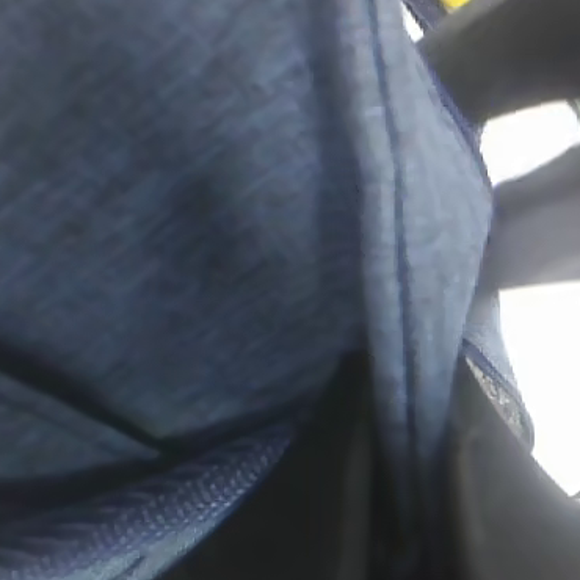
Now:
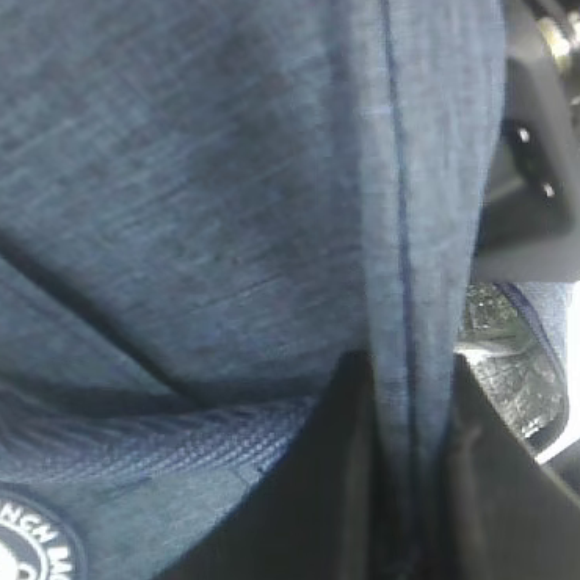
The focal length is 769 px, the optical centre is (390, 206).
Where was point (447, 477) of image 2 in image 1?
on the gripper
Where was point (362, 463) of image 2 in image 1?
on the gripper
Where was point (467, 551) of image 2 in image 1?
on the gripper
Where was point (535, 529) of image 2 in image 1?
on the gripper
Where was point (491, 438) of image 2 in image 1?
on the gripper
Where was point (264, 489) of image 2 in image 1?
on the gripper
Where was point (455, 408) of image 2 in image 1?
on the gripper
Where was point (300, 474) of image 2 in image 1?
on the gripper
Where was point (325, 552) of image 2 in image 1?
on the gripper
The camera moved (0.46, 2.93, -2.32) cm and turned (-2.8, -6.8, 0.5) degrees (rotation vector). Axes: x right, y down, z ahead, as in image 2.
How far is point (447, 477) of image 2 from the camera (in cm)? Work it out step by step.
Match in image 1: it moves with the camera, so can't triangulate
Depth by eye ≈ 8.8 cm
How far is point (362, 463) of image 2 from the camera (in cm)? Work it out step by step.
Match in image 1: it moves with the camera, so can't triangulate
Depth by eye ≈ 8.8 cm
